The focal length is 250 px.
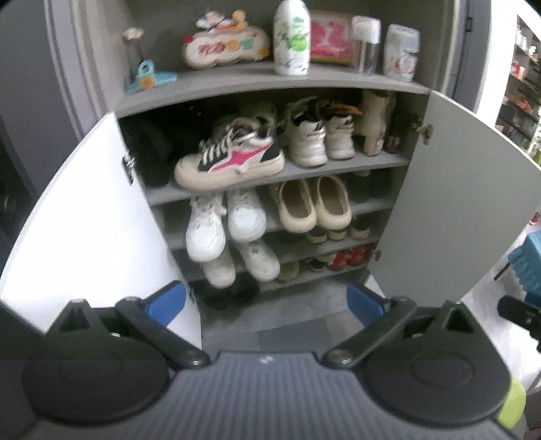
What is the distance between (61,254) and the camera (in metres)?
0.21

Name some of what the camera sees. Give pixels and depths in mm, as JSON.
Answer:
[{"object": "cabinet", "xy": [463, 189], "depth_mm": 475}]

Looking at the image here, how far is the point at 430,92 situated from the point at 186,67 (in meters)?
0.66

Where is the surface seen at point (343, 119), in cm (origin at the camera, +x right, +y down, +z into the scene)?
(18.0, -26.2, 57.0)

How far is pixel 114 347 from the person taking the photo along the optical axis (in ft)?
0.18

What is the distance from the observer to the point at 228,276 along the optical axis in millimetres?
765

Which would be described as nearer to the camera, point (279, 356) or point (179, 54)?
point (279, 356)

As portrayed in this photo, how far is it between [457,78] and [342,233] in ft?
3.80

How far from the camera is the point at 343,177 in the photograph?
766 mm

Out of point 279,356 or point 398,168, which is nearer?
point 279,356

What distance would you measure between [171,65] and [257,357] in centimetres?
77.2

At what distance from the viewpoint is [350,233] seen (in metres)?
0.90

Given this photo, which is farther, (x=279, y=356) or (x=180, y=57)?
(x=180, y=57)

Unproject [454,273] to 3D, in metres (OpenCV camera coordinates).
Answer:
(0.511, 0.132, 0.555)

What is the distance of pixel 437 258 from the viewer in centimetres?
62.1

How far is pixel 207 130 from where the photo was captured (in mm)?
604

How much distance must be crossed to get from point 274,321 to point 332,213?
23.62 inches

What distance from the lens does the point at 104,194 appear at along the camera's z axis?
334 mm
